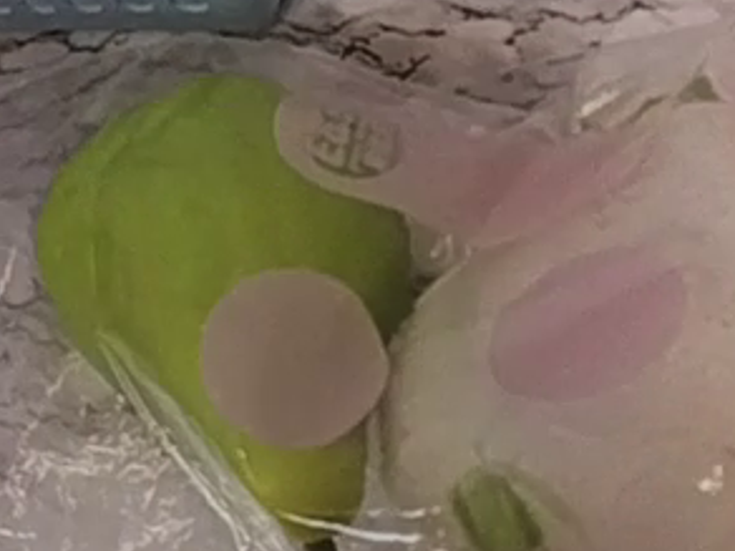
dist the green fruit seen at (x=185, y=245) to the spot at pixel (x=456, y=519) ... 5.7 centimeters
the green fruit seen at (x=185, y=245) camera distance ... 12.9 centimeters
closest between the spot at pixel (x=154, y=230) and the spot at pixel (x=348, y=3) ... The spot at pixel (x=154, y=230)
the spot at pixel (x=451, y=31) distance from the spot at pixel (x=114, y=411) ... 12.5 centimeters
